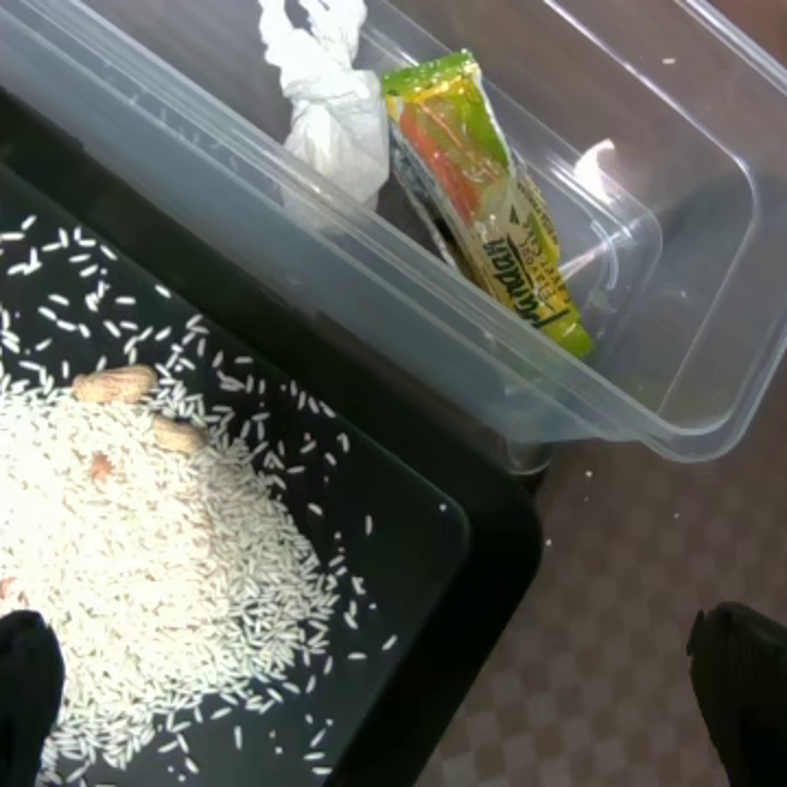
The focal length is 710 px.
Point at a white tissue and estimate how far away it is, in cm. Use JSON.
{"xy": [337, 141], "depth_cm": 25.2}
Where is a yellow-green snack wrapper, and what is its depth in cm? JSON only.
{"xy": [464, 178], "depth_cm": 27.6}
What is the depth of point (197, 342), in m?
0.262
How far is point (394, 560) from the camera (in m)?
0.269
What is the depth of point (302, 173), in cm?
17.8
